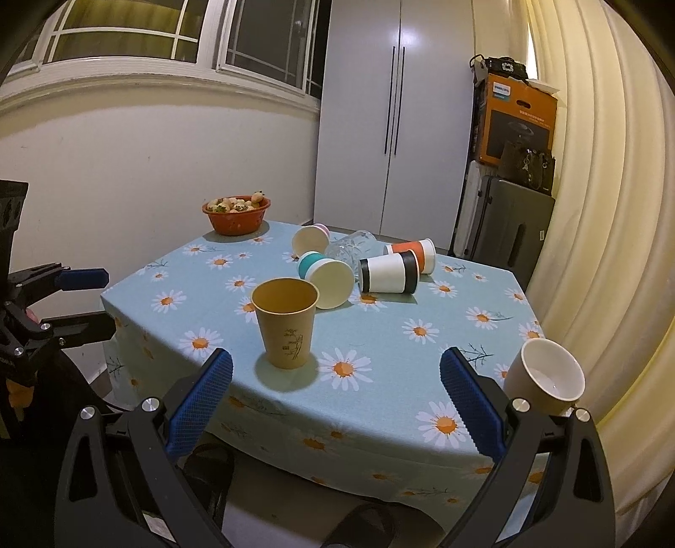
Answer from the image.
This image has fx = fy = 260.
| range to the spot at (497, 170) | 110.6 cm. |
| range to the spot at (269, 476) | 47.9 cm. |
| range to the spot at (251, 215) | 59.8 cm. |
